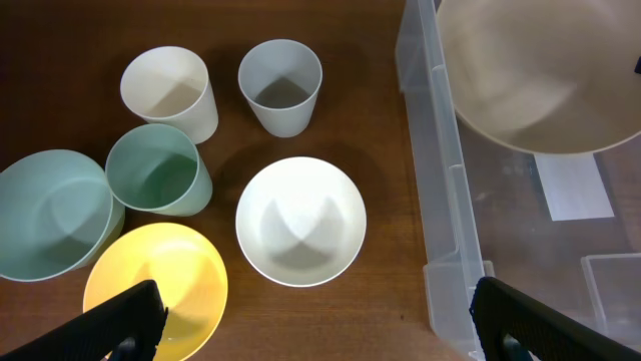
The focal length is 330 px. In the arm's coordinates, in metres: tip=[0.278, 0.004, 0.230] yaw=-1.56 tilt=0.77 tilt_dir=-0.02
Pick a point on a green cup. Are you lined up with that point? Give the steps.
Green cup: pixel (61, 211)
Spot straight below the gripper: (312, 290)
Offset right in the image ≈ -0.261 m
Offset up in the image ≈ 0.076 m
Image right, in the arm's axes = (cos(yaw), sin(yaw)) = (cos(-1.56), sin(-1.56)) = (0.011, -1.000)
Image up, in the arm's axes = (-sin(yaw), cos(yaw)) = (1.000, 0.011)
Move = offset right * image right + offset up * image up = -0.261 * (0.011, -1.000) + 0.076 * (1.000, 0.011) = (0.073, 0.262) m
Goal = tip + move = (0.278, 0.004) + (0.073, 0.262) = (0.351, 0.266) m
Distance to move = sqrt(0.073^2 + 0.262^2) = 0.272 m
Lined up (within 0.02 m)? 0.272 >= 0.02, so no
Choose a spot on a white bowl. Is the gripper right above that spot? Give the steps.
White bowl: pixel (301, 219)
Spot straight below the gripper: (312, 290)
Offset right in the image ≈ -0.011 m
Offset up in the image ≈ 0.072 m
Image right, in the arm's axes = (cos(yaw), sin(yaw)) = (cos(-1.56), sin(-1.56)) = (0.011, -1.000)
Image up, in the arm's axes = (-sin(yaw), cos(yaw)) = (1.000, 0.011)
Move = offset right * image right + offset up * image up = -0.011 * (0.011, -1.000) + 0.072 * (1.000, 0.011) = (0.072, 0.012) m
Goal = tip + move = (0.278, 0.004) + (0.072, 0.012) = (0.350, 0.016) m
Distance to move = sqrt(0.072^2 + 0.012^2) = 0.073 m
Lined up (within 0.02 m)? 0.073 >= 0.02, so no
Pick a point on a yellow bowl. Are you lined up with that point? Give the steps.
Yellow bowl: pixel (163, 252)
Spot straight below the gripper: (312, 290)
Offset right in the image ≈ -0.149 m
Offset up in the image ≈ 0.036 m
Image right, in the arm's axes = (cos(yaw), sin(yaw)) = (cos(-1.56), sin(-1.56)) = (0.011, -1.000)
Image up, in the arm's axes = (-sin(yaw), cos(yaw)) = (1.000, 0.011)
Move = offset right * image right + offset up * image up = -0.149 * (0.011, -1.000) + 0.036 * (1.000, 0.011) = (0.034, 0.149) m
Goal = tip + move = (0.278, 0.004) + (0.034, 0.149) = (0.312, 0.153) m
Distance to move = sqrt(0.034^2 + 0.149^2) = 0.153 m
Lined up (within 0.02 m)? 0.153 >= 0.02, so no
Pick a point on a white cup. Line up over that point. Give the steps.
White cup: pixel (165, 85)
Spot straight below the gripper: (312, 290)
Offset right in the image ≈ -0.156 m
Offset up in the image ≈ 0.202 m
Image right, in the arm's axes = (cos(yaw), sin(yaw)) = (cos(-1.56), sin(-1.56)) = (0.011, -1.000)
Image up, in the arm's axes = (-sin(yaw), cos(yaw)) = (1.000, 0.011)
Move = offset right * image right + offset up * image up = -0.156 * (0.011, -1.000) + 0.202 * (1.000, 0.011) = (0.200, 0.158) m
Goal = tip + move = (0.278, 0.004) + (0.200, 0.158) = (0.478, 0.162) m
Distance to move = sqrt(0.200^2 + 0.158^2) = 0.255 m
Already lined up (within 0.02 m)? 0.255 >= 0.02, so no
